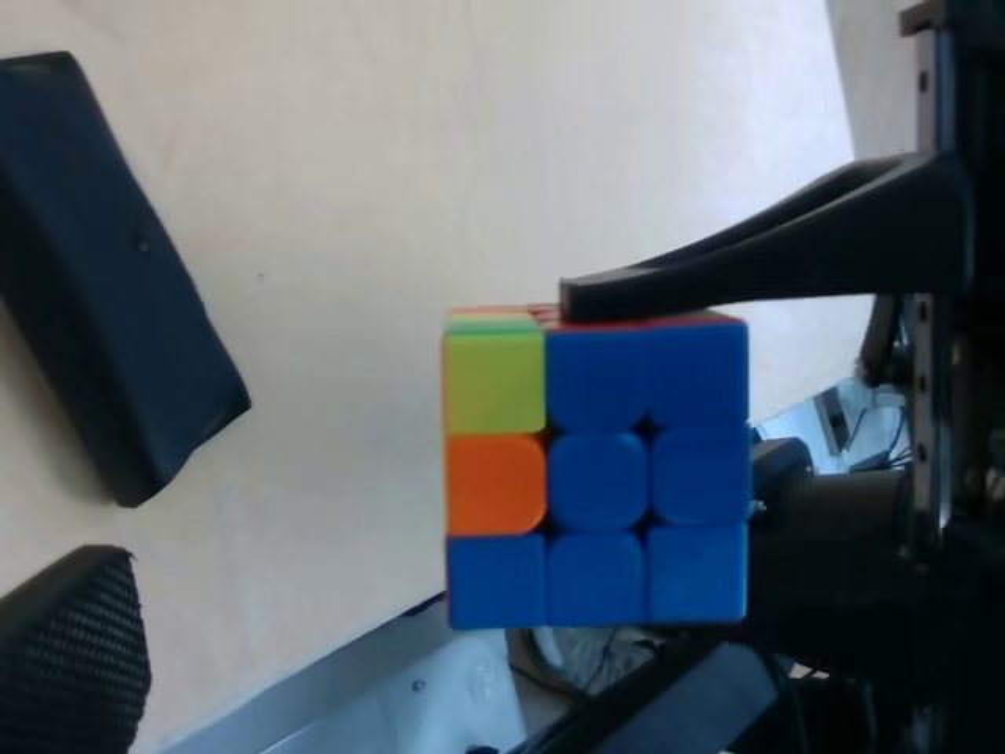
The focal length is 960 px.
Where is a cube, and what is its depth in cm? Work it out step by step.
Location: (597, 473)
Edge pixels: (446, 467), (747, 462)
Size in the image = √((747 - 446)² + (467 - 462)²) = 301 px
Physical size ≈ 4.9 cm
Depth = focal length × physical size / size in the image = 960 × 4.9 / 301 = 15.6 cm
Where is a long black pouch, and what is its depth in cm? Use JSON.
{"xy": [110, 267], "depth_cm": 36.2}
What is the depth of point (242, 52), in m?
0.453
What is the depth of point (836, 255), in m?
0.167
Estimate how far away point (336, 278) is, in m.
0.475
